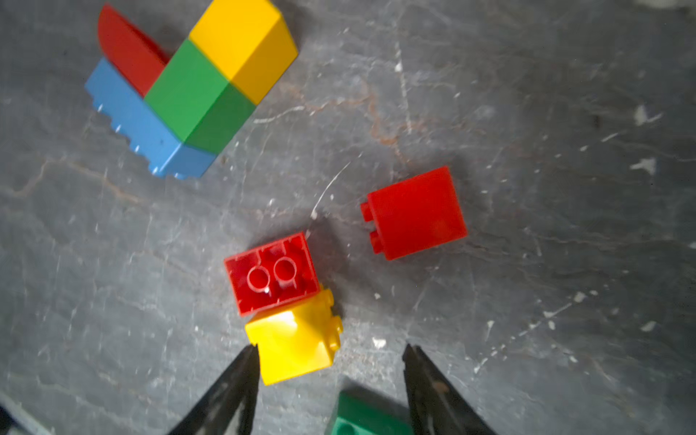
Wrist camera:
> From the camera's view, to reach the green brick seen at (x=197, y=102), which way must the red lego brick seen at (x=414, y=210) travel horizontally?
Left.
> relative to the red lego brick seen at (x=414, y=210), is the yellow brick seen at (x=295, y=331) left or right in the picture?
Left.
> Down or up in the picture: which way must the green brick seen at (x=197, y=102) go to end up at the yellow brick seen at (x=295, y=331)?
Down.
